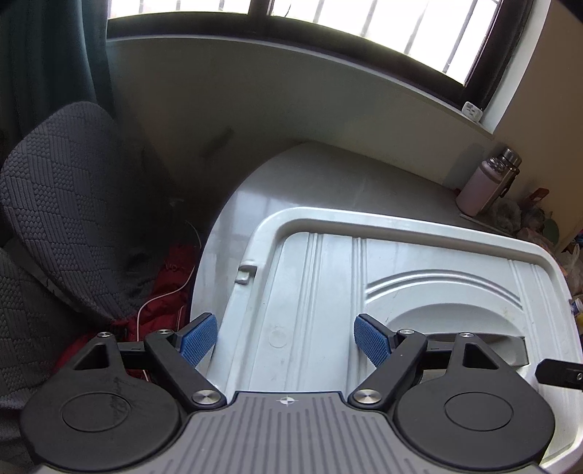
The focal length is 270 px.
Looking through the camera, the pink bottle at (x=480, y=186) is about 62.6cm away.
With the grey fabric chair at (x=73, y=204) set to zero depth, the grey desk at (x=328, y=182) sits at 17.5cm.
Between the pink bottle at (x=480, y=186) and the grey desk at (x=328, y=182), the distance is 45.9cm.
